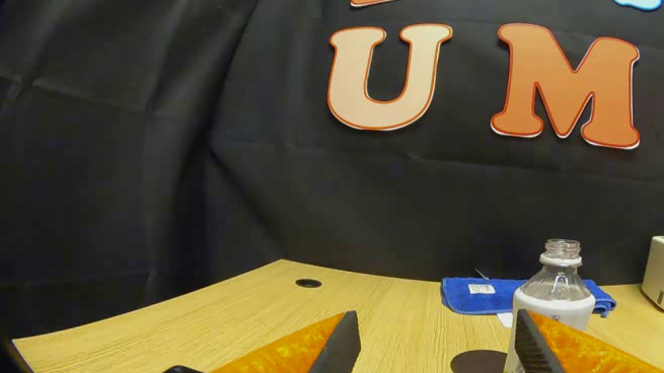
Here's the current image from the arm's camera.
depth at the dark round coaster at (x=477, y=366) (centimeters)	30.7
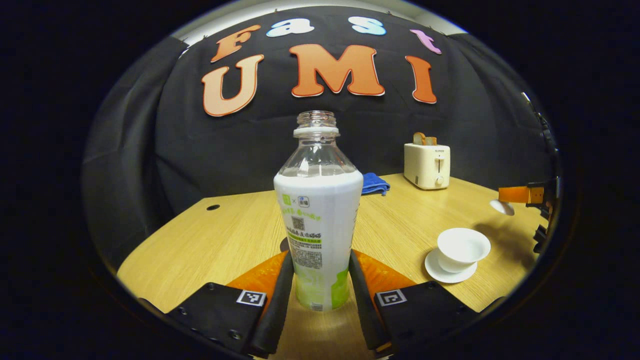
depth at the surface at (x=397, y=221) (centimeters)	28.6
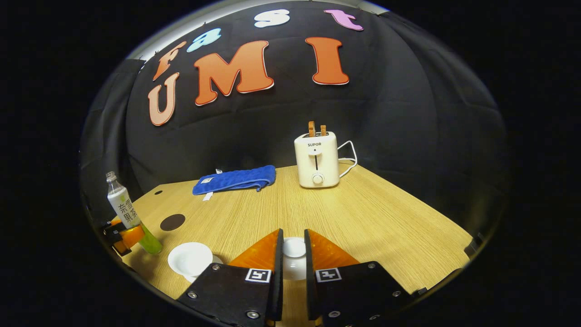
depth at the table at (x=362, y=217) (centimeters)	24.8
